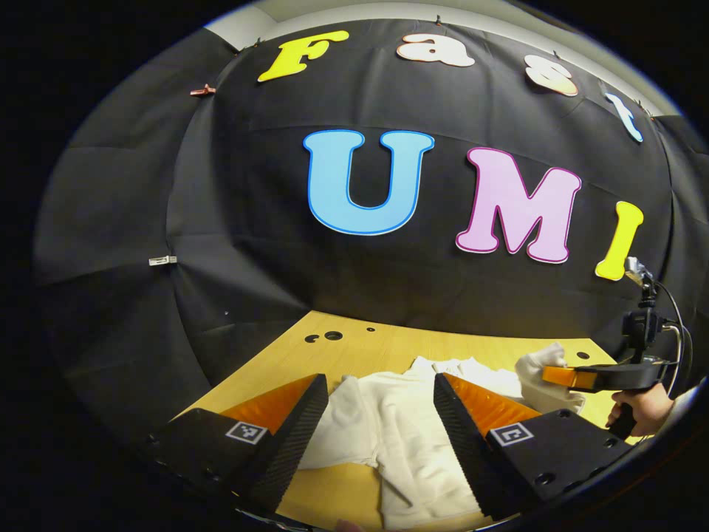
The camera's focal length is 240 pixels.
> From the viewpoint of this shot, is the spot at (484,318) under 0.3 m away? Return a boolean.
false
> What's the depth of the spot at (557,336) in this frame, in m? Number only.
0.550
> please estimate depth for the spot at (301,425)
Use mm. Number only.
89
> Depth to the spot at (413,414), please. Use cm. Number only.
33.9
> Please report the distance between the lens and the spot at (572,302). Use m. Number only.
0.498
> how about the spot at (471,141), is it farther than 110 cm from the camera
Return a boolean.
false
